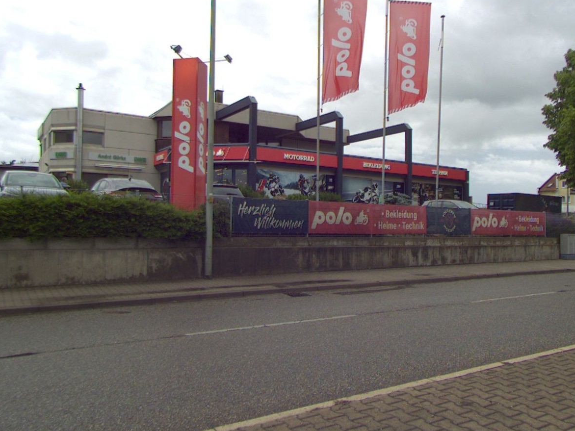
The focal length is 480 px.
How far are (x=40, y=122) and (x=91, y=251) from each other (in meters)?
30.9

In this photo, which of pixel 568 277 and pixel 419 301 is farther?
pixel 568 277

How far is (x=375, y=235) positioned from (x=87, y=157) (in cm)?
2475

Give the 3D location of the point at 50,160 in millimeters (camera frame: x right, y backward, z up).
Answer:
(-16394, -33291, 3667)

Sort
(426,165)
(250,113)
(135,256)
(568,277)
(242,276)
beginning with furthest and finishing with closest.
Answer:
(426,165), (250,113), (568,277), (242,276), (135,256)

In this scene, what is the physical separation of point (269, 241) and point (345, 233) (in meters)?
2.80

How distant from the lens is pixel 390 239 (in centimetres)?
1622

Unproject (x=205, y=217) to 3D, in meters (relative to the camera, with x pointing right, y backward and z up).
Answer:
(-2.08, -12.24, -0.05)

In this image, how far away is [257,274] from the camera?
1301cm

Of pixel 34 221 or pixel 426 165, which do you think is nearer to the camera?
pixel 34 221

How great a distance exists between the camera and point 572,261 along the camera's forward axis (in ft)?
63.0

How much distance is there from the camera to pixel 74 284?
10.4 metres

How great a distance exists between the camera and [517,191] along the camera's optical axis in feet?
122

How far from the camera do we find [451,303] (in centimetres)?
881

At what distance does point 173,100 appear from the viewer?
1329 cm

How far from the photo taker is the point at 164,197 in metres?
13.3

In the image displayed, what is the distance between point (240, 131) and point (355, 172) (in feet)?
37.1

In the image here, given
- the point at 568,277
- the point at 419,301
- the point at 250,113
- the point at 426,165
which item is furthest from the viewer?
the point at 426,165

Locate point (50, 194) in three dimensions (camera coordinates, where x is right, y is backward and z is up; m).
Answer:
(-5.32, -10.79, 0.44)

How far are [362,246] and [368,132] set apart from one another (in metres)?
29.4

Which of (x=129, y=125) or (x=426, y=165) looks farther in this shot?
(x=426, y=165)

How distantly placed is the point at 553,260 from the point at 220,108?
24.2 m

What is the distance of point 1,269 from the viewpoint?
10119 mm
